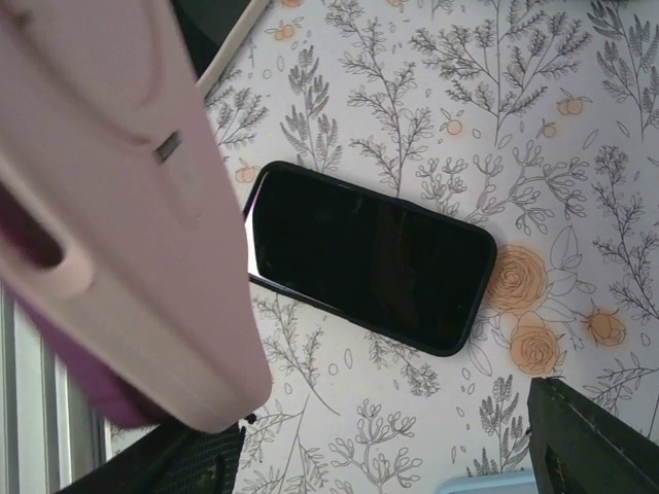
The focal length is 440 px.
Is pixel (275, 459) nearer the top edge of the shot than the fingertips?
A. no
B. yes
A. no
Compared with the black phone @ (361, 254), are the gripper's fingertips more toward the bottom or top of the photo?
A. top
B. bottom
B. bottom
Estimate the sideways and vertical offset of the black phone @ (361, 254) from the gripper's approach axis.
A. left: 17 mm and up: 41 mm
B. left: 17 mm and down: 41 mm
B. left: 17 mm and down: 41 mm
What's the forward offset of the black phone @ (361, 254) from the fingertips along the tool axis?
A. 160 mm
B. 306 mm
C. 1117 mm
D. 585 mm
A. 160 mm
